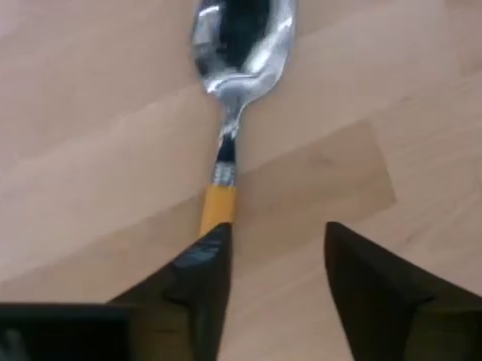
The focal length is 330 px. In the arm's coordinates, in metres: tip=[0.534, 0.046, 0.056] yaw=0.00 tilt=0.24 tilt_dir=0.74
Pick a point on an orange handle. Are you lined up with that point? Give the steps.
Orange handle: pixel (219, 195)
Where the gripper would land: (249, 203)
Error right in the picture: about -0.014 m
Error up in the picture: about 0.006 m
Picture right, in the arm's axes = (cos(yaw), sin(yaw)) = (cos(0.00), sin(0.00)) = (1.000, 0.000)
Picture up, in the arm's axes = (-sin(yaw), cos(yaw)) = (0.000, 1.000)
Move = error right * picture right + error up * picture up = -0.014 * (1.000, 0.000) + 0.006 * (0.000, 1.000) = (-0.014, 0.006) m
Target = tip + move = (0.534, 0.046) + (-0.014, 0.006) = (0.520, 0.052) m
Distance to move = sqrt((-0.014)^2 + 0.006^2) = 0.015 m
Lined up (within 0.02 m)? 0.015 < 0.02, so yes
